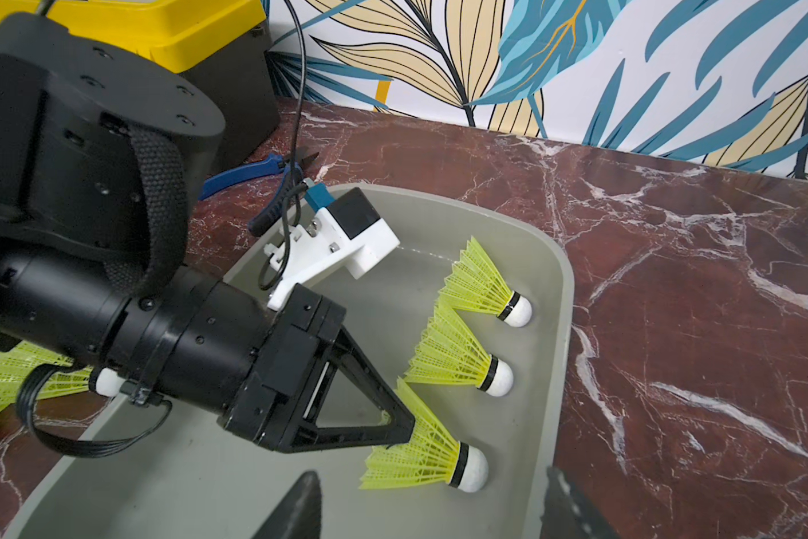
How should I move, left or right, to get my gripper in line with the small neon yellow-green plastic shuttlecock at (x=453, y=361)?
Right.
How far must the end effector move forward until its tips are level with the small neon yellow-green plastic shuttlecock at (x=453, y=361)?
0.164 m.
